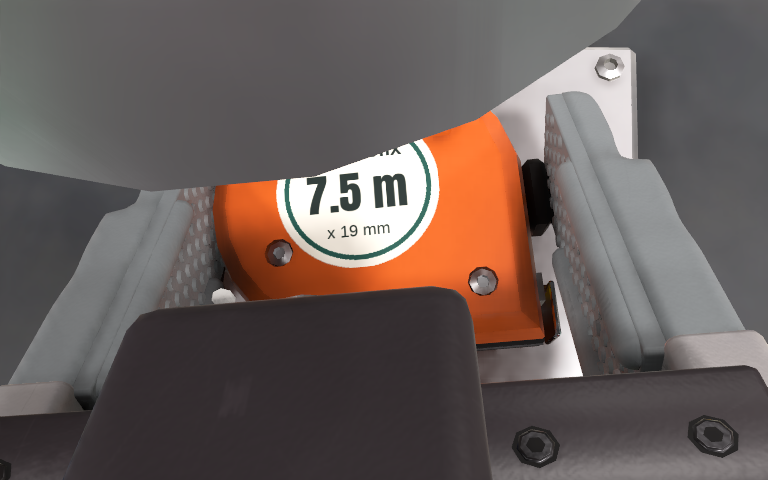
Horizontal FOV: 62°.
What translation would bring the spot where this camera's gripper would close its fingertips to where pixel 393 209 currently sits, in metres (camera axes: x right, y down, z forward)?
(0.003, 0.012, -0.018)

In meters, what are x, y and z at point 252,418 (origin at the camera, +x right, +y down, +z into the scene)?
(-0.010, 0.013, 0.048)

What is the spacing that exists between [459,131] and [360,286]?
0.134ft

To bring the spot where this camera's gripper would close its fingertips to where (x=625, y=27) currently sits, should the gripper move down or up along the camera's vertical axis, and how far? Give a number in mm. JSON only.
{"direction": "up", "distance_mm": 47}

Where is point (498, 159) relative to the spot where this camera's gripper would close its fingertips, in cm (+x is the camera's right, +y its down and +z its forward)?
(2.6, 0.1, -1.7)

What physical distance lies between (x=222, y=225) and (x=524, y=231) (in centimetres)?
6.6

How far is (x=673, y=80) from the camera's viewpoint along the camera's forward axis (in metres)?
0.194

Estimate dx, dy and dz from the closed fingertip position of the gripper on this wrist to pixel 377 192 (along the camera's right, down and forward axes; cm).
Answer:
(0.0, 0.8, -1.6)

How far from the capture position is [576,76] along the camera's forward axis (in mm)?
185

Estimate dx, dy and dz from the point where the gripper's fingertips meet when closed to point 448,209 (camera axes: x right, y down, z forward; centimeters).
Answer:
(1.5, 1.2, -1.9)

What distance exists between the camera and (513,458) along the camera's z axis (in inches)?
2.62

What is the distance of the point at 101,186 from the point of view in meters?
0.207

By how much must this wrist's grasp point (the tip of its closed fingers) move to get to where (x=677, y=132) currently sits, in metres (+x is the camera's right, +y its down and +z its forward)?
(0.087, -0.013, 0.033)

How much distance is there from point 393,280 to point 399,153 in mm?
29

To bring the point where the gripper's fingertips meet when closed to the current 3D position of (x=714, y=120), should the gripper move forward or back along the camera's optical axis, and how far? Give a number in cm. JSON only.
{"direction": "forward", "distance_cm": 3.2}

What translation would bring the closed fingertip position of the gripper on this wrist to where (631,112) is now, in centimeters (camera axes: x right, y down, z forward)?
(7.0, -1.7, 2.3)

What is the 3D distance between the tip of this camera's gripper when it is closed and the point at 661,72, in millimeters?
98

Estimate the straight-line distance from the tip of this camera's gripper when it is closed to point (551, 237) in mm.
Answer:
52

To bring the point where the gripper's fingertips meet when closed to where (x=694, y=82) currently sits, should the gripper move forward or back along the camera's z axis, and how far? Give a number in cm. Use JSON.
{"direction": "forward", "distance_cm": 3.6}

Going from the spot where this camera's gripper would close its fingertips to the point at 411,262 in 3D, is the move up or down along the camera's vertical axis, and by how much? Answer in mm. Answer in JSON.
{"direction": "down", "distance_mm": 23}
